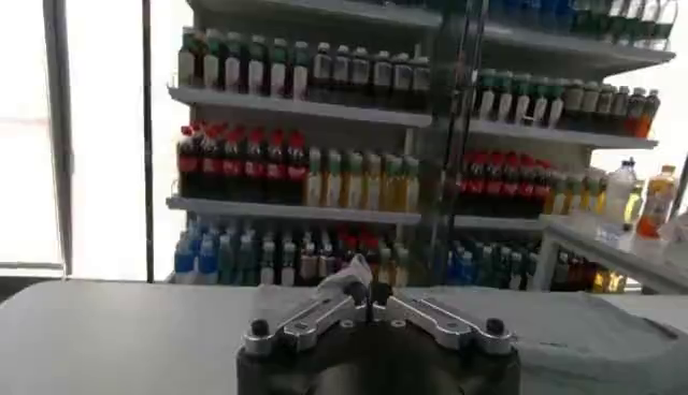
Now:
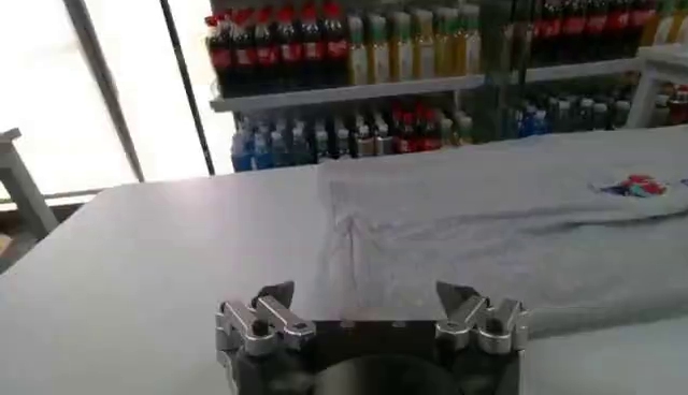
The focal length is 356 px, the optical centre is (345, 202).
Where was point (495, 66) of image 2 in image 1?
[431, 209]
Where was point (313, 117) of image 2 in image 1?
[264, 228]
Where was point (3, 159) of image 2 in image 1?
out of view
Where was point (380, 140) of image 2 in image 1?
[323, 258]
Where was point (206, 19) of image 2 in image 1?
[183, 128]
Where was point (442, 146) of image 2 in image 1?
[380, 272]
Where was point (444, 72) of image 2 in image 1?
[387, 207]
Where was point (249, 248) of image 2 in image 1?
[169, 367]
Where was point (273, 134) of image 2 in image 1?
[222, 237]
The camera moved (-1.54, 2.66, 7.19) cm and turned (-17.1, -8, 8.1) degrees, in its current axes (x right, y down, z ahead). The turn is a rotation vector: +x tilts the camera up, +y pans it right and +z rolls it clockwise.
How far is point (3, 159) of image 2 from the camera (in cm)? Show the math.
Match in image 1: out of view, so can't triangulate
Depth by eye ~ 77.9 cm
